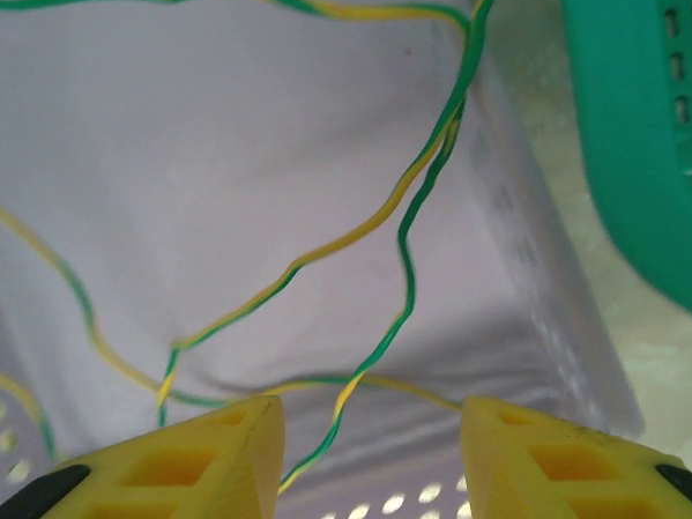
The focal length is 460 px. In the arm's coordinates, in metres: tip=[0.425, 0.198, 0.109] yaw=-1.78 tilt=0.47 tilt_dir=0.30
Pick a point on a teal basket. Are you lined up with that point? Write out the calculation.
Teal basket: pixel (655, 86)
Spot straight below the gripper: (426, 324)
Error right in the image ≈ 0.048 m
Error up in the image ≈ 0.061 m
Image right, in the arm's axes = (cos(yaw), sin(yaw)) = (cos(-1.78), sin(-1.78)) = (-0.208, -0.978)
Image up, in the arm's axes = (-sin(yaw), cos(yaw)) = (0.978, -0.208)
Move = error right × image right + error up × image up = 0.048 × (-0.208, -0.978) + 0.061 × (0.978, -0.208) = (0.050, -0.060) m
Target = tip + move = (0.425, 0.198) + (0.050, -0.060) = (0.475, 0.138) m
Length of the move = √(0.050² + (-0.060)²) = 0.078 m
Lined up (within 0.02 m)? 0.078 ≥ 0.02, so no
